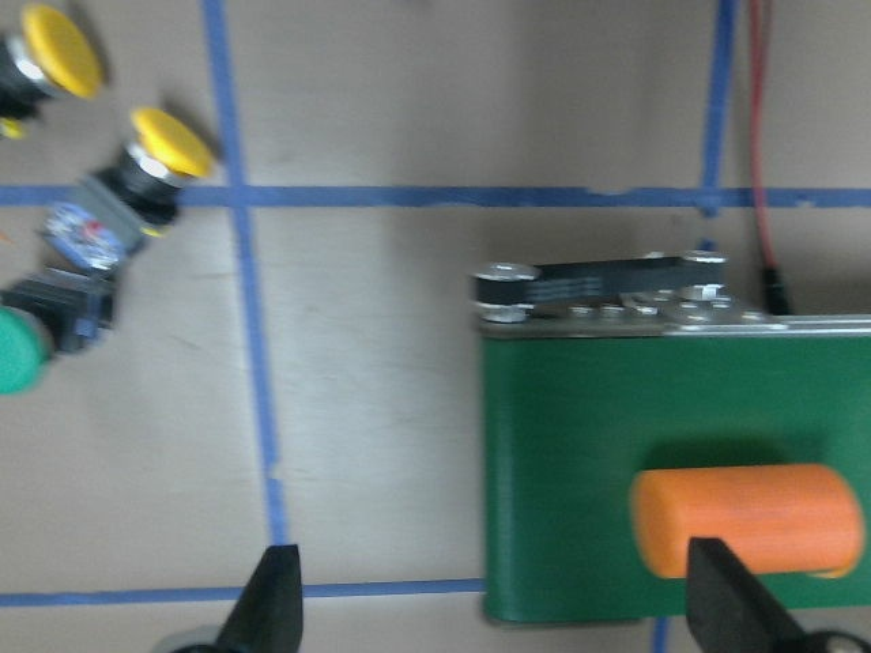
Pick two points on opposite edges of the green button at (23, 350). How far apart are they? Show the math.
Real span ≈ 3.3 cm
Edges: (23, 317), (23, 389)
Apparent span = 389 - 317 = 72 px
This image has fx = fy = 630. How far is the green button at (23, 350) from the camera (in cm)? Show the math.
Distance from the camera = focal length · real span / apparent span = 630 · 3.3 / 72 = 28.9 cm
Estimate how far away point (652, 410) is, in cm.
27.8
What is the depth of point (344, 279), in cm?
32.3
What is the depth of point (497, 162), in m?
0.309
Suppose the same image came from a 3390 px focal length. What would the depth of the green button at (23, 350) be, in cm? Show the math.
Distance from the camera = focal length · real span / apparent span = 3390 · 3.3 / 72 = 155.4 cm
